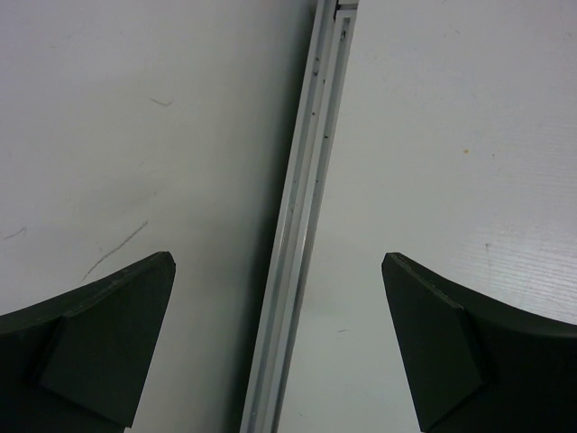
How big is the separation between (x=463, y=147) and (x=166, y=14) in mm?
314

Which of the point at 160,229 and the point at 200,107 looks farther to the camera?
the point at 200,107

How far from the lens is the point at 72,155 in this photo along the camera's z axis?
0.244m

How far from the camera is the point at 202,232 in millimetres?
394

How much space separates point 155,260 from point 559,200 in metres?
0.372

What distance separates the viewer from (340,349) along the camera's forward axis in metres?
0.384

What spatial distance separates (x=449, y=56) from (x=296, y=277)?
0.302 meters

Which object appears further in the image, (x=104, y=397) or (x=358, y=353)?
(x=358, y=353)

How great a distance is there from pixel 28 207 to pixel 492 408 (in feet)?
0.854

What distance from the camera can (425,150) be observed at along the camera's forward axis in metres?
0.380

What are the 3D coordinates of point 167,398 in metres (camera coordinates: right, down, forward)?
(-0.132, 0.189, 0.373)

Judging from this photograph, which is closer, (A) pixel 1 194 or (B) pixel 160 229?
(A) pixel 1 194

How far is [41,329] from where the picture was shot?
7.3 cm

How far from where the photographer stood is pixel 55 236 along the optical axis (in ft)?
0.788

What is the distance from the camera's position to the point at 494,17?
1.221 feet

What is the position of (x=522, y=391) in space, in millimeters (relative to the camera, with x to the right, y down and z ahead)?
(41, 30, 62)

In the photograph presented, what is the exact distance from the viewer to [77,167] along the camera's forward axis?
249 mm

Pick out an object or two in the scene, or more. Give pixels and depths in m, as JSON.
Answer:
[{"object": "silver rail", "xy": [306, 181], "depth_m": 0.450}]
